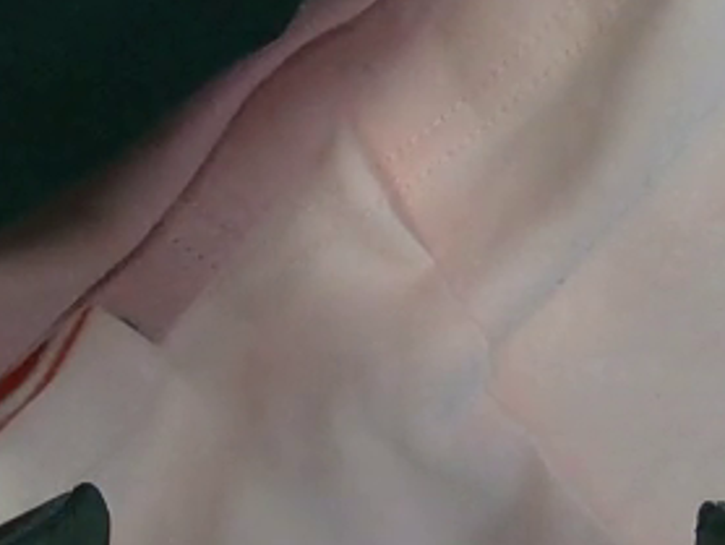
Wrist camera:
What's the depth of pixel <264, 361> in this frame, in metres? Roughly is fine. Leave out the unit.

0.21

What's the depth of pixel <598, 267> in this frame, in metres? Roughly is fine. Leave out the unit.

0.22

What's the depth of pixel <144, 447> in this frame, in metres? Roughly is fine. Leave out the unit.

0.21

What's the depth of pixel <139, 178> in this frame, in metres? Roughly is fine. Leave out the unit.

0.15

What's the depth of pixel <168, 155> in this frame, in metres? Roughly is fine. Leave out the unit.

0.15

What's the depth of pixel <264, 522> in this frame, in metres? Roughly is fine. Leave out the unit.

0.21

